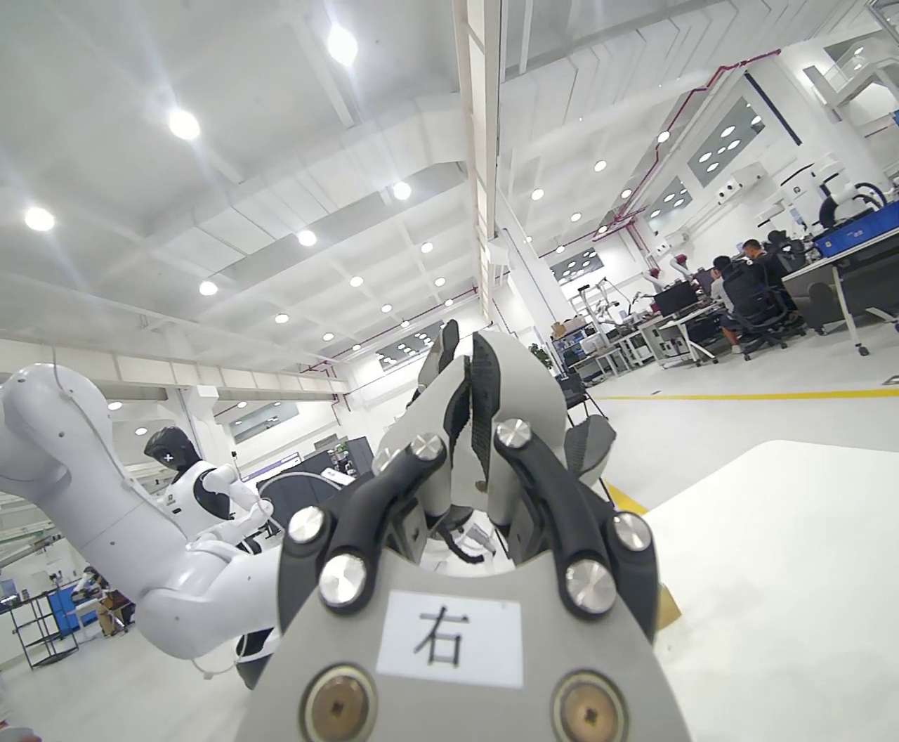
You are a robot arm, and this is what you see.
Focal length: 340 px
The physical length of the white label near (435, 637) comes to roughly 2 cm.
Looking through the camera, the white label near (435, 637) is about 5 cm away.
